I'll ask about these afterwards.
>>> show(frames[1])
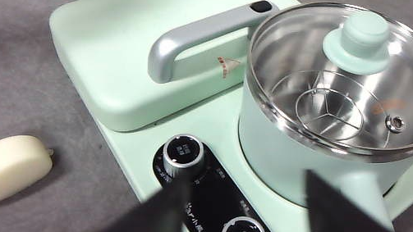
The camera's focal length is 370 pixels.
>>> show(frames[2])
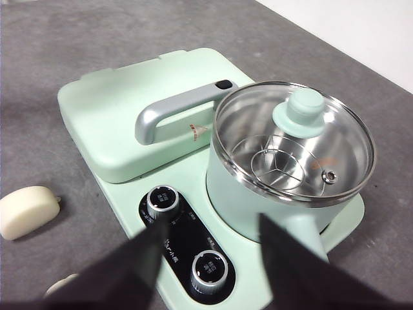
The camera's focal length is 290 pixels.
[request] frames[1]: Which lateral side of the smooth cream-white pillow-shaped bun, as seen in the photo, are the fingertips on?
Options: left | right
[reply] right
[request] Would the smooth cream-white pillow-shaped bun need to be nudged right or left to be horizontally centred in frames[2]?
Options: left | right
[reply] right
